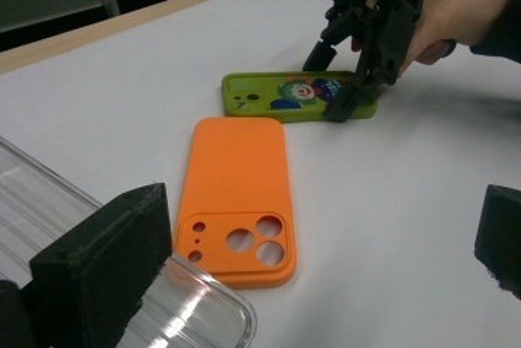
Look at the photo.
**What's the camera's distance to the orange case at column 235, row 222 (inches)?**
8.0 inches.

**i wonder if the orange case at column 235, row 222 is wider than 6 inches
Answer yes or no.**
No.

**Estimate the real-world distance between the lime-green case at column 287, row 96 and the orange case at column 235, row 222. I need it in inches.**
6.2 inches.

